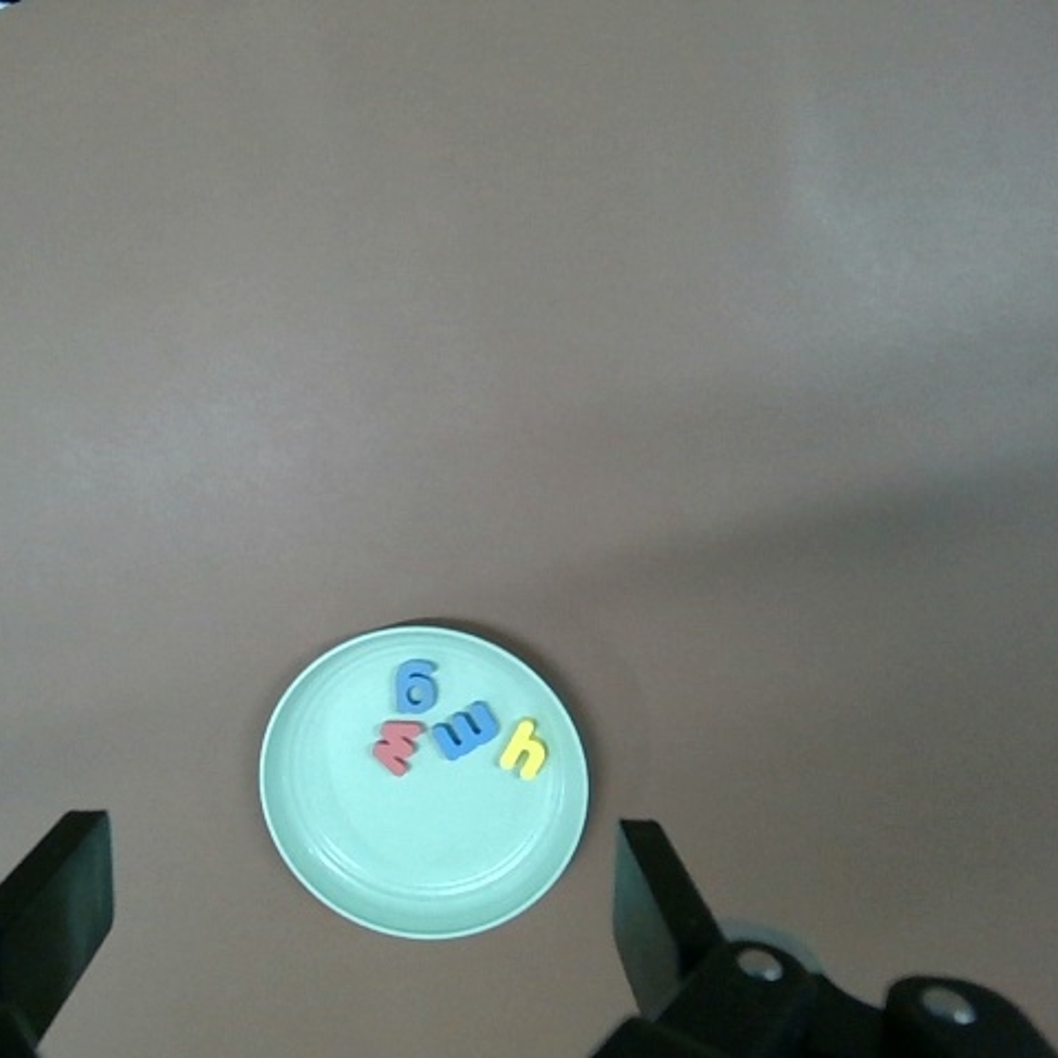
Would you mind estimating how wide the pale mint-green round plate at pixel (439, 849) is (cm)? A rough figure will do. 20 centimetres.
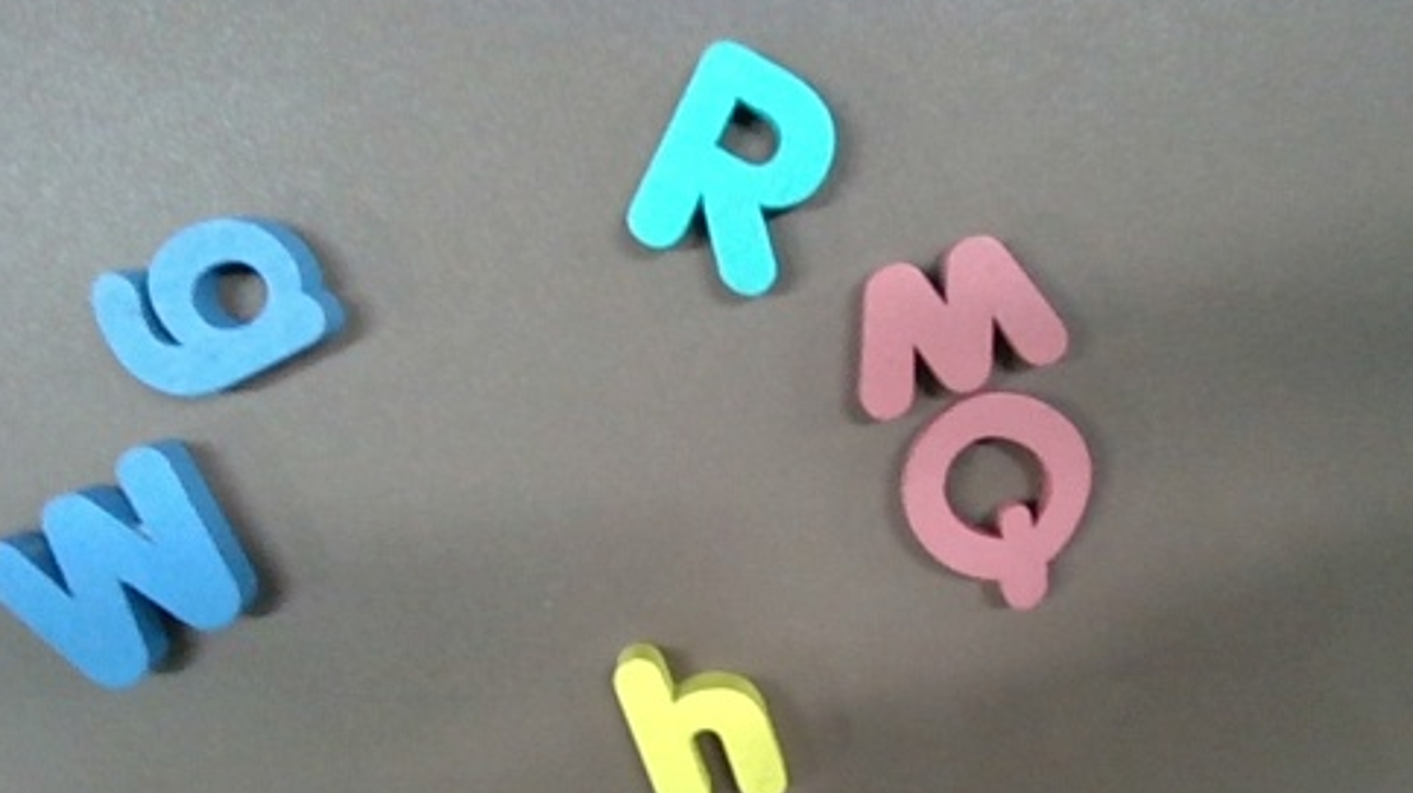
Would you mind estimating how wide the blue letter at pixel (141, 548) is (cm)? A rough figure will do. 4 centimetres.
